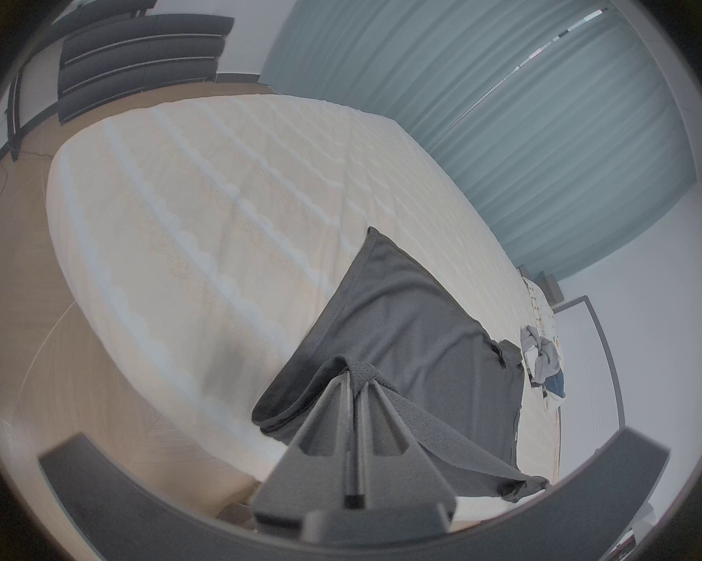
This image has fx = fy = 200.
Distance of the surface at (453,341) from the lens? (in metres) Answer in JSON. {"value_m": 0.296}
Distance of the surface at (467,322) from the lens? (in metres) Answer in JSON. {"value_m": 0.349}
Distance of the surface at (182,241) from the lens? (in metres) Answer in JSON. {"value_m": 0.141}
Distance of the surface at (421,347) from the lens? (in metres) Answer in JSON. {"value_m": 0.247}
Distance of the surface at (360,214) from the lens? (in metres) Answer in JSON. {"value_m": 0.308}
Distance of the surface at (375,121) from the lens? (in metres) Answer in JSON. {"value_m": 0.724}
